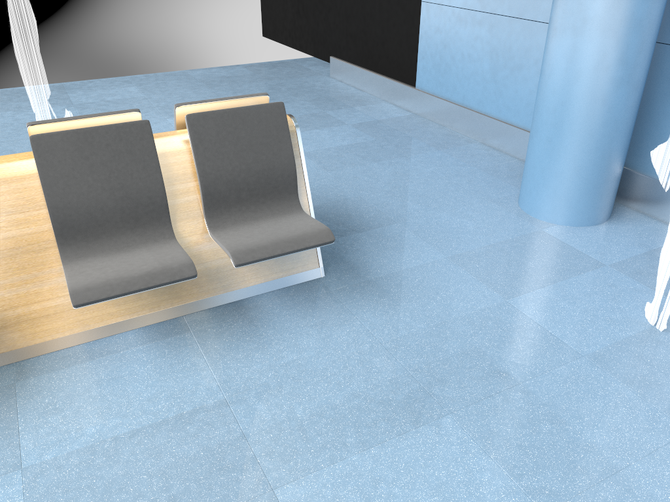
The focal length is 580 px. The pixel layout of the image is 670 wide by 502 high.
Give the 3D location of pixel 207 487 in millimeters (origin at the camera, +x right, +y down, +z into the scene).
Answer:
(-429, 797, 1955)

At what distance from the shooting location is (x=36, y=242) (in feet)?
8.19

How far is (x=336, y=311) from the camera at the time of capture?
2844 millimetres

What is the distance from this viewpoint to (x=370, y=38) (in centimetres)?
690

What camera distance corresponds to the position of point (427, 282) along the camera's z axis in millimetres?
3074

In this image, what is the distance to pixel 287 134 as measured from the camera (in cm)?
287

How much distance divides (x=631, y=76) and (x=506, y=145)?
5.26 feet

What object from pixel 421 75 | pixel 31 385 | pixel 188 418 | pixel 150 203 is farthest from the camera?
pixel 421 75

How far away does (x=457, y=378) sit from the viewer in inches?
95.5

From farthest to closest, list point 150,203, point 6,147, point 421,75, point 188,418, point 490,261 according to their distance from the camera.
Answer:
point 421,75 → point 6,147 → point 490,261 → point 150,203 → point 188,418

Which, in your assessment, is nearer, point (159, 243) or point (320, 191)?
point (159, 243)

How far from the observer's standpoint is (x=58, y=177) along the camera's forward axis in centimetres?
244

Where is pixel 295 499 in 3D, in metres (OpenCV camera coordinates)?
(-0.13, 0.82, 1.92)

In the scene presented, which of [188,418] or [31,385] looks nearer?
[188,418]

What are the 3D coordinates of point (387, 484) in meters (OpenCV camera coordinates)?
(0.18, 0.79, 1.97)

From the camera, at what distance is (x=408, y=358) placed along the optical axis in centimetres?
254

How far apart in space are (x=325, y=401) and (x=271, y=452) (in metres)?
0.32

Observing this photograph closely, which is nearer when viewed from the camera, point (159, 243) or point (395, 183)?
point (159, 243)

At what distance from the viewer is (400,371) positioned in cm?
246

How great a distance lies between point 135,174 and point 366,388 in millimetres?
1374

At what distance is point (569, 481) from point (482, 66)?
374cm

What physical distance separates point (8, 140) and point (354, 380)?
4.24m

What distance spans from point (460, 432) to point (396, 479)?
336 millimetres
